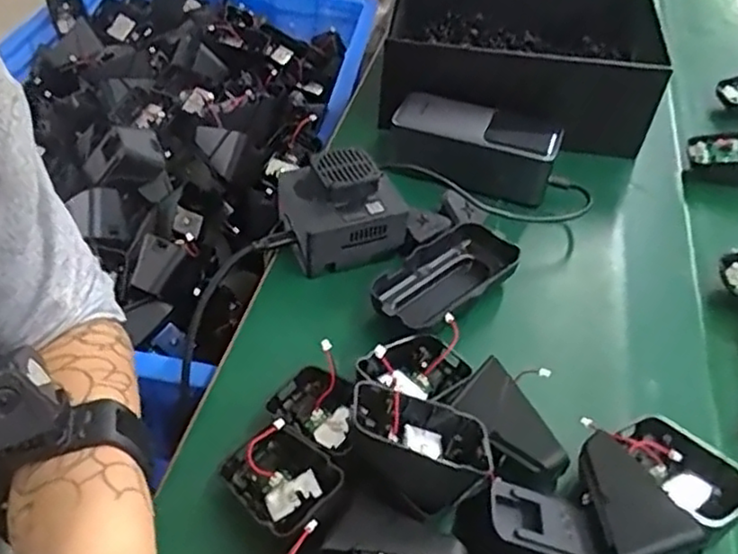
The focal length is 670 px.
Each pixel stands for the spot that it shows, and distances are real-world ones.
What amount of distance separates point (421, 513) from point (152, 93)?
48.0 cm

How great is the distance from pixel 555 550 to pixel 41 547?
0.742 ft

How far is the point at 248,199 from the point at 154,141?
9.4 centimetres

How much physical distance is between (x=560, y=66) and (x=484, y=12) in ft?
0.486

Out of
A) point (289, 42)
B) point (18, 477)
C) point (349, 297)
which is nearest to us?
point (18, 477)

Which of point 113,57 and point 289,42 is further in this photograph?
point 289,42

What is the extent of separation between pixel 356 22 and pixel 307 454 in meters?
0.685

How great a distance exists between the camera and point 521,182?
1.762ft

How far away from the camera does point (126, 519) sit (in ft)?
0.763

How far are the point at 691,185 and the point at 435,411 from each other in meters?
0.384

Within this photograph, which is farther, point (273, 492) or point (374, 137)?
point (374, 137)

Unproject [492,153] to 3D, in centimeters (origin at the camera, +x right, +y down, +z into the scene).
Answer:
(9.6, -9.7, 53.2)

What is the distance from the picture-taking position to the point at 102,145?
0.540 m

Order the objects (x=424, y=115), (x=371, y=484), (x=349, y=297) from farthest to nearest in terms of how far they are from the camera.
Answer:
1. (x=424, y=115)
2. (x=349, y=297)
3. (x=371, y=484)

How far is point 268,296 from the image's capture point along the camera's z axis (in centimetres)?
46.3

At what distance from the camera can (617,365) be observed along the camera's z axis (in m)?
0.469

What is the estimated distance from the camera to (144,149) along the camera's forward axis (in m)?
0.548

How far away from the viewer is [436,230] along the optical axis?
0.501m

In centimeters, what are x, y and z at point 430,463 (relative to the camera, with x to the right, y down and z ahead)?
(2.8, 8.5, 30.7)

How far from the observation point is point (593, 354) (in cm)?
47.8

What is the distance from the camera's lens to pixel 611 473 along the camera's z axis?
1.124ft

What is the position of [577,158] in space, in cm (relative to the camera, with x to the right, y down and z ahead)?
(18.0, -10.3, 59.5)

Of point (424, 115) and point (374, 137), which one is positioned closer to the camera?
point (424, 115)
